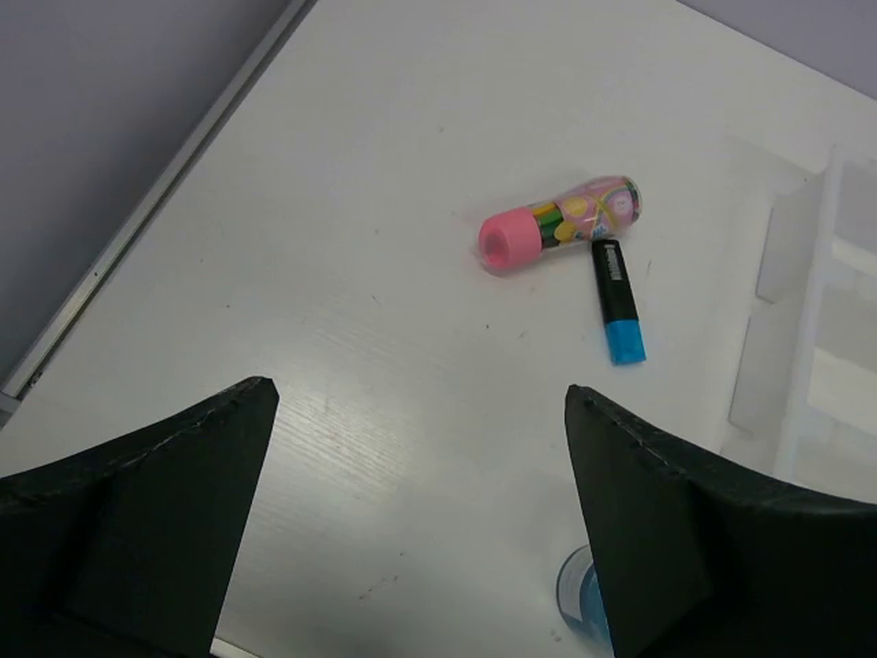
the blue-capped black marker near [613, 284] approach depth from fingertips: 8.8 in
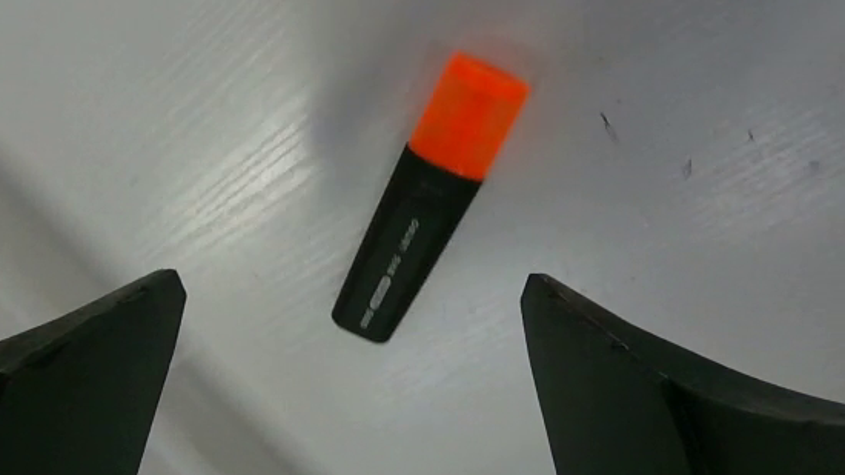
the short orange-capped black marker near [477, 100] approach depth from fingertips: 2.4 in
